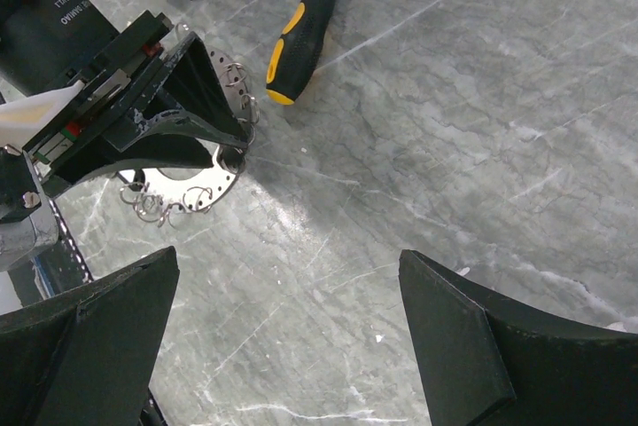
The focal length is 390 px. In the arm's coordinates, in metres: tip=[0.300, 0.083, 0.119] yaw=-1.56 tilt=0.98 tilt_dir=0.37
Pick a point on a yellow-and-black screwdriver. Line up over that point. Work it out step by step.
Yellow-and-black screwdriver: at (296, 49)
Where the gripper would land: (374, 243)
Error right in the image ≈ -0.041 m
Error up in the image ≈ 0.121 m
Image right, in the arm's axes = (cos(yaw), sin(yaw)) = (cos(-1.56), sin(-1.56)) = (0.011, -1.000)
Image up, in the arm's axes = (-sin(yaw), cos(yaw)) = (1.000, 0.011)
Move = error right × image right + error up × image up = -0.041 × (0.011, -1.000) + 0.121 × (1.000, 0.011) = (0.121, 0.042) m
Goal = tip + move = (0.300, 0.083) + (0.121, 0.042) = (0.421, 0.125) m
Distance to move = √(0.121² + 0.042²) = 0.128 m
Already lined up (within 0.02 m)? 0.128 ≥ 0.02, so no
